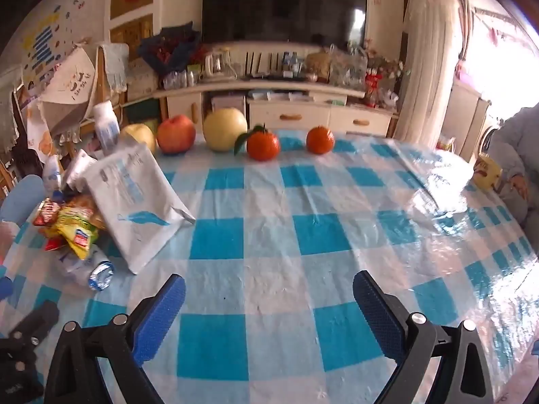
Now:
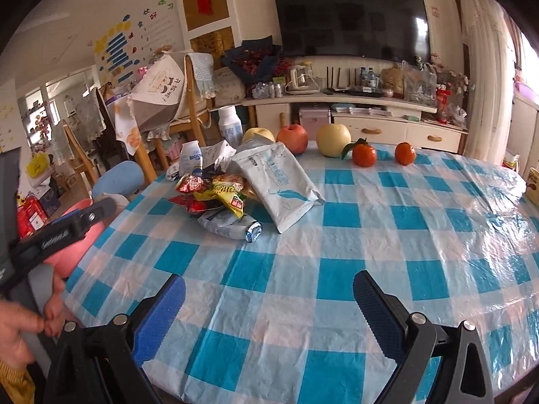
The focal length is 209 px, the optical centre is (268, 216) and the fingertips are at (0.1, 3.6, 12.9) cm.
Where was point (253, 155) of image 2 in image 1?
[105, 167]
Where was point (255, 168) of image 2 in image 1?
[105, 186]
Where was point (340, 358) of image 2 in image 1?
out of view
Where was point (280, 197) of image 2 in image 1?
[131, 223]
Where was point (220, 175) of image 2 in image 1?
[76, 197]
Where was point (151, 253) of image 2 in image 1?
[28, 302]
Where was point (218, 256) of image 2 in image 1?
[75, 309]
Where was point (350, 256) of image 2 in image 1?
[222, 309]
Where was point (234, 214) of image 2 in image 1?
[78, 255]
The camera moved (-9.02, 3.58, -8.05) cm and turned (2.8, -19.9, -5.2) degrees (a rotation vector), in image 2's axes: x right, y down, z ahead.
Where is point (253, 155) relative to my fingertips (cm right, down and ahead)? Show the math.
Same point in image 1: (105, 167)
Lens distortion: too large to triangulate
Depth by eye ~ 32.9 cm
Right of the camera ~ -2.5 cm
Down from the camera ~ -9.8 cm
Offset = (right, down, depth) - fingertips = (-2.5, -9.8, 32.9) - (0.1, 3.6, 12.9) = (-2.6, -13.4, 20.0) cm
Would the fingertips close on that exact spot? no
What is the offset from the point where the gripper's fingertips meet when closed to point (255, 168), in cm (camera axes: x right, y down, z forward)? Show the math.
Same point in image 1: (105, 186)
Lens distortion: too large to triangulate
Depth by eye ~ 31.6 cm
Right of the camera = (x - centre x) * depth / focal length = (255 - 268) * 31.6 / 209 = -2.0 cm
Down from the camera = (y - centre y) * depth / focal length = (168 - 216) * 31.6 / 209 = -7.3 cm
Offset = (right, down, depth) - fingertips = (-2.0, -7.3, 31.6) - (0.1, 3.6, 12.9) = (-2.1, -10.9, 18.7) cm
Would the fingertips close on that exact spot? no
